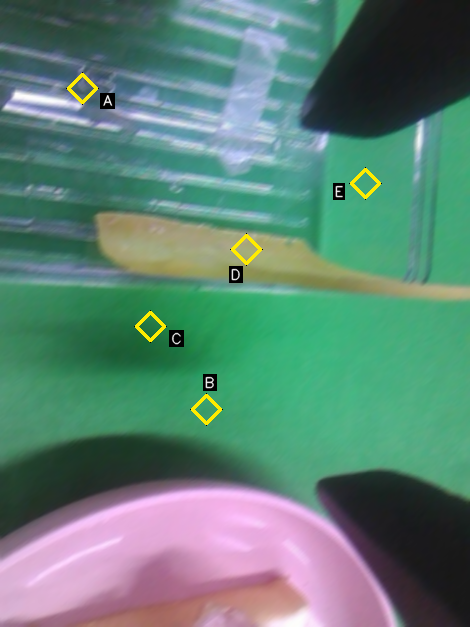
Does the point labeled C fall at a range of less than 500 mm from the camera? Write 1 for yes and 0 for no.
1

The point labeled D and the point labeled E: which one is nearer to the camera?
the point labeled D

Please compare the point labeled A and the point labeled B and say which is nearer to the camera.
the point labeled A

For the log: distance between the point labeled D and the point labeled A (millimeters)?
~79 mm

